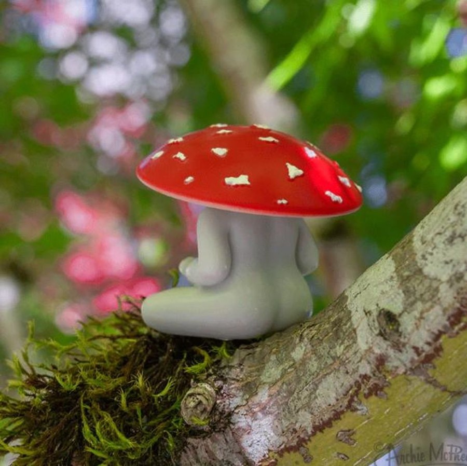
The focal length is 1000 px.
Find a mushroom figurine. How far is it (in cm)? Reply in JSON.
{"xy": [245, 228], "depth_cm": 42.7}
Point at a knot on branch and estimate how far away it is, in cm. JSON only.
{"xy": [198, 404], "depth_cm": 39.1}
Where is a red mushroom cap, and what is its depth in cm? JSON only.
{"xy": [250, 174], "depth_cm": 40.4}
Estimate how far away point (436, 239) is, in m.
0.337
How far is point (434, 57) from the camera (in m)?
0.527
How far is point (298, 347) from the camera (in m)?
0.382
